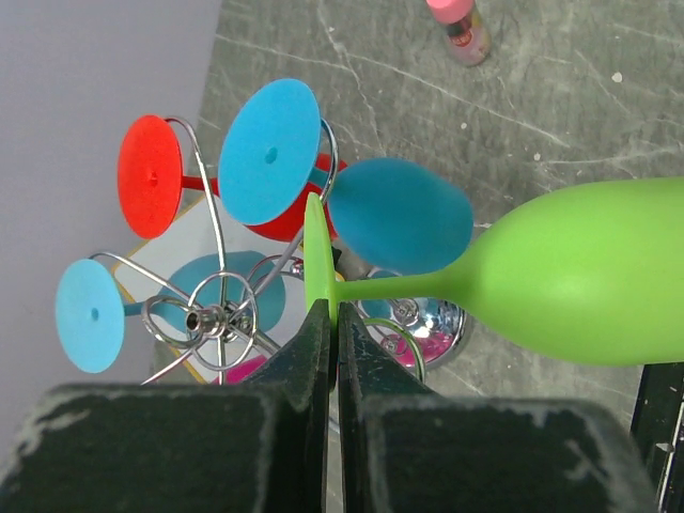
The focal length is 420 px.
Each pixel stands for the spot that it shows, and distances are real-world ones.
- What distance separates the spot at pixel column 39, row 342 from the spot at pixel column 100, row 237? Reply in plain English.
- Around 6.7 inches, point to point.
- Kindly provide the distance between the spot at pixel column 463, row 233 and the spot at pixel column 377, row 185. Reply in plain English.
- Straight line: 3.1 inches.
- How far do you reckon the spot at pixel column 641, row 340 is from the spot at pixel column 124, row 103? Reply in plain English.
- Looks like 27.7 inches.
